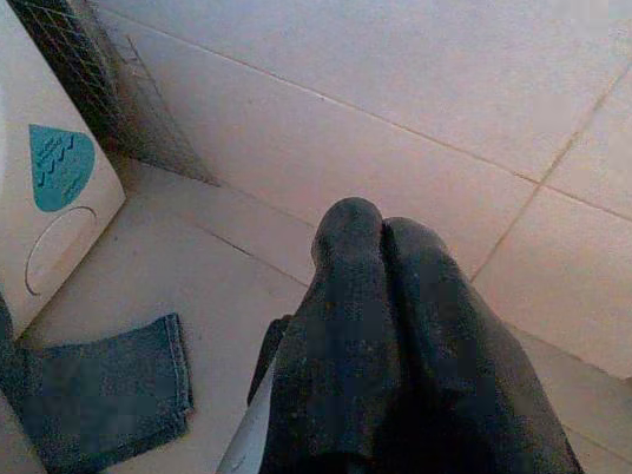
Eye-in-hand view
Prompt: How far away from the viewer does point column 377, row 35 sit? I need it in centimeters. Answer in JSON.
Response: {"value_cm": 37.7}

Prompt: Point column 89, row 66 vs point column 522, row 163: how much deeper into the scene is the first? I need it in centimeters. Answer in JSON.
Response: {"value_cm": 14.9}

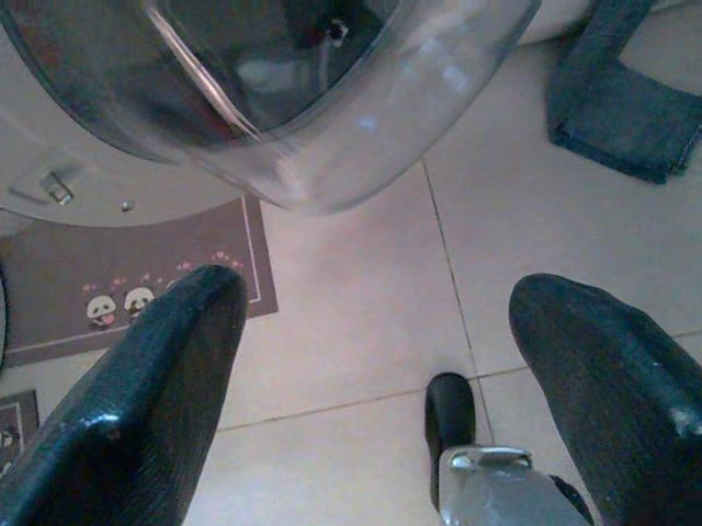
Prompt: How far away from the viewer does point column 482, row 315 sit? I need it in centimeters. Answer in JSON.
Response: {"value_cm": 66.9}

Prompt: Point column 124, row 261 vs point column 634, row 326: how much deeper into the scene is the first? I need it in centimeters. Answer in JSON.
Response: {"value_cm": 67.6}

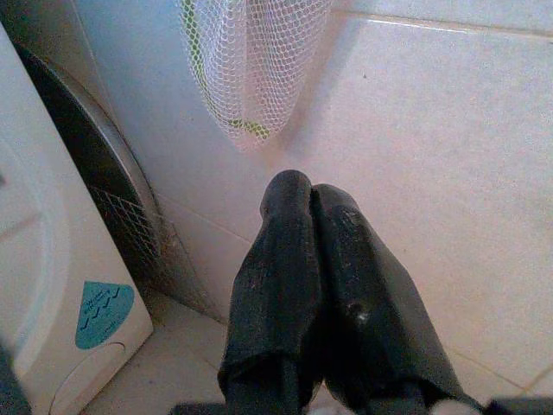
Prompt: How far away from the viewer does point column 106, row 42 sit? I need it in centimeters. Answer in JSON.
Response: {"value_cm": 40.9}

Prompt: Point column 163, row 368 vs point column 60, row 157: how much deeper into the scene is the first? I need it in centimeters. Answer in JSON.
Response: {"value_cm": 29.9}

